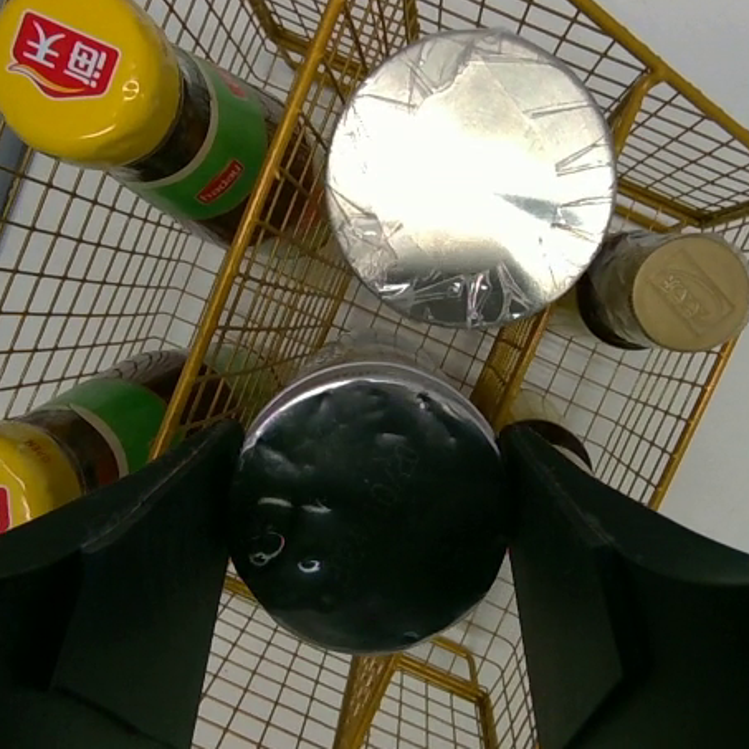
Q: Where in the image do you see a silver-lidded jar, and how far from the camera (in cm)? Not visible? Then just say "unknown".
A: column 372, row 510, 12.0 cm
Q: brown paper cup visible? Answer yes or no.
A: no
